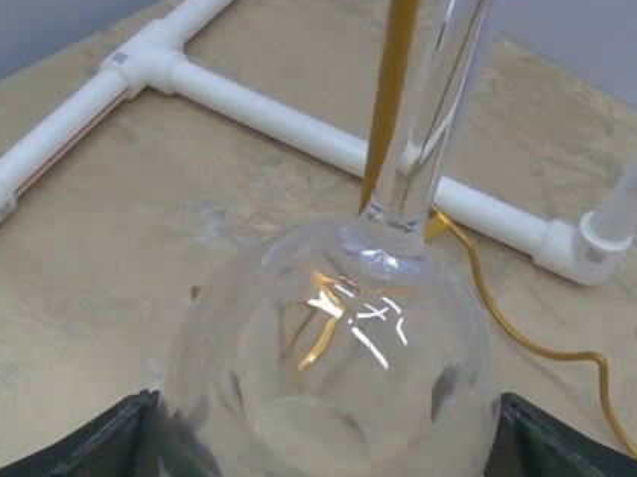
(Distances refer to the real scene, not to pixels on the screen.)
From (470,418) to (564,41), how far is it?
0.538 meters

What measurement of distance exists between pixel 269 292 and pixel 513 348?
323 mm

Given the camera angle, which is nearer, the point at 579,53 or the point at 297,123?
the point at 297,123

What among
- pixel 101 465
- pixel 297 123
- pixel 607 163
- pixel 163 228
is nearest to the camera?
pixel 101 465

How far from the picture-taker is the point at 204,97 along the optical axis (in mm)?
501

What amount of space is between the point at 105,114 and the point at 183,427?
16.50 inches

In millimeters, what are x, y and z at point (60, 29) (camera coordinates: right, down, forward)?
(-216, -174, 563)

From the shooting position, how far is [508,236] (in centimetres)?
44.3

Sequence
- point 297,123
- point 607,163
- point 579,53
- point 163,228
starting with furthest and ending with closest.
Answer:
point 579,53
point 607,163
point 297,123
point 163,228

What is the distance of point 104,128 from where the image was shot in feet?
1.628

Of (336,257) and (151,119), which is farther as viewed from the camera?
(151,119)

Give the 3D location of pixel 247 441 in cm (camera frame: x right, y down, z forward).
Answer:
(-1.3, 3.6, 11.7)

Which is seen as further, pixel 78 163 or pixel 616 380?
pixel 78 163

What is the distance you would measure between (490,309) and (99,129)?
1.011 ft

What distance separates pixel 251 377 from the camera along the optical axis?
0.391ft

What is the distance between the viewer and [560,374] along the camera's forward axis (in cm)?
40.2

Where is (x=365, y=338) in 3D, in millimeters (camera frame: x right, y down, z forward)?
(8, 17, 115)

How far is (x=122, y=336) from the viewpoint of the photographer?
0.395m

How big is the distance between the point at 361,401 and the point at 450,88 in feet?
0.178

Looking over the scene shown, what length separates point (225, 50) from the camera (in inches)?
22.10

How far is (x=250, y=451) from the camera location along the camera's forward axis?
0.117m

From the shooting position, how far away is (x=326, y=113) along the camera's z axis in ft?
1.729

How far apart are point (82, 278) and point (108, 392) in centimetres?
8.1
